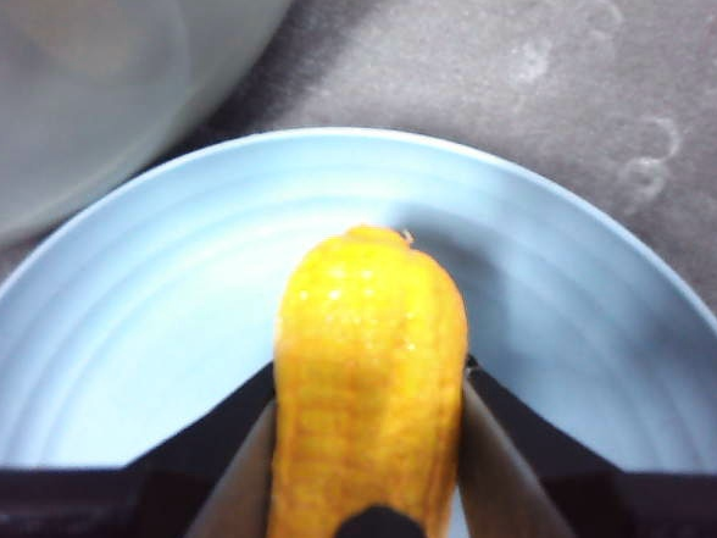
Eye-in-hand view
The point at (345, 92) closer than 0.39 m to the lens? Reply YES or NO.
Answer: YES
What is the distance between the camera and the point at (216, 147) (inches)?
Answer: About 5.6 in from the camera.
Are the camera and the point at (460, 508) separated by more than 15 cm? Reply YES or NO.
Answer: NO
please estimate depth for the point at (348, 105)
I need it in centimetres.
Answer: 16.7 cm, roughly.
